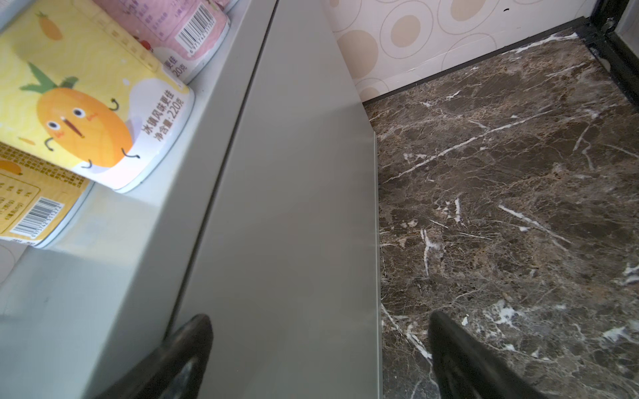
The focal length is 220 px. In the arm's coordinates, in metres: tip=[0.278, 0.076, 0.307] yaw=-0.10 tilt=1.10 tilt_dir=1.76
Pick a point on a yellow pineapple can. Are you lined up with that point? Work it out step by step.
Yellow pineapple can: pixel (96, 107)
Where the gripper would land if it went straight down: (419, 339)
Error right in the image ≈ -0.060 m
Error up in the image ≈ 0.074 m
Image right, in the arm's axes = (cos(yaw), sin(yaw)) = (cos(-0.10), sin(-0.10)) = (0.995, -0.100)
Image up, in the arm's axes = (-sin(yaw), cos(yaw)) = (0.100, 0.995)
Move = error right × image right + error up × image up = -0.060 × (0.995, -0.100) + 0.074 × (0.100, 0.995) = (-0.052, 0.080) m
New position = tip + move = (0.278, 0.076) + (-0.052, 0.080) = (0.226, 0.156) m
Length of the move = √((-0.052)² + 0.080²) = 0.095 m
Lined up (within 0.02 m)? 0.095 ≥ 0.02, so no
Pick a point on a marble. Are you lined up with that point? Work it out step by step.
Marble: pixel (509, 143)
Where the gripper would land if it went straight down: (419, 339)
Error right in the image ≈ 0.200 m
Error up in the image ≈ 0.256 m
Image right, in the arm's axes = (cos(yaw), sin(yaw)) = (cos(-0.10), sin(-0.10)) = (0.995, -0.100)
Image up, in the arm's axes = (-sin(yaw), cos(yaw)) = (0.100, 0.995)
Move = error right × image right + error up × image up = 0.200 × (0.995, -0.100) + 0.256 × (0.100, 0.995) = (0.225, 0.235) m
New position = tip + move = (0.278, 0.076) + (0.225, 0.235) = (0.503, 0.311) m
Length of the move = √(0.225² + 0.235²) = 0.325 m
Lined up (within 0.02 m)? 0.325 ≥ 0.02, so no
